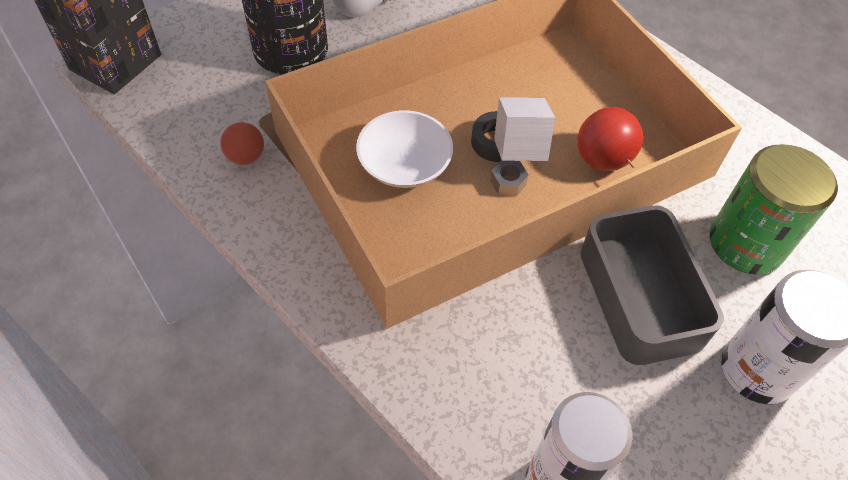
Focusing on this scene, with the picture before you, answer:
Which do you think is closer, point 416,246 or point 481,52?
point 416,246

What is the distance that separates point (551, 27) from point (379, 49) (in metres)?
0.231

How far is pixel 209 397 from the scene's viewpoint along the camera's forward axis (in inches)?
58.44

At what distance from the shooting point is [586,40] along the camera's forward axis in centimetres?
88.5

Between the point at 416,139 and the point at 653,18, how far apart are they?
1.572 meters

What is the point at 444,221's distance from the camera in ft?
2.428

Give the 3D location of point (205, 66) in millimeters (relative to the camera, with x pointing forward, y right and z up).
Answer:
(850, -245, 194)

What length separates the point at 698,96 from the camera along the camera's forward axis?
75.3cm

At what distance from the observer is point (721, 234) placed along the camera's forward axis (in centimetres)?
71.1

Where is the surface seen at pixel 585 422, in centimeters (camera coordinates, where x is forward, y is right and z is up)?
(49.8, 10.6, -12.0)

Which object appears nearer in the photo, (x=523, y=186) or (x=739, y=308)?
(x=739, y=308)

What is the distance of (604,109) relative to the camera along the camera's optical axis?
0.747m

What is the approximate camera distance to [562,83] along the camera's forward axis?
0.846m

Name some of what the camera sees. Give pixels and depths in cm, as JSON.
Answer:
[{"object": "block", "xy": [524, 129], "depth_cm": 71.8}]

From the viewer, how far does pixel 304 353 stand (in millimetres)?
1541

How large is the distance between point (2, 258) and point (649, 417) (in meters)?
1.494

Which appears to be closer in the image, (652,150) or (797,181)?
(797,181)

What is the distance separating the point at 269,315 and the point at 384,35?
2.792ft
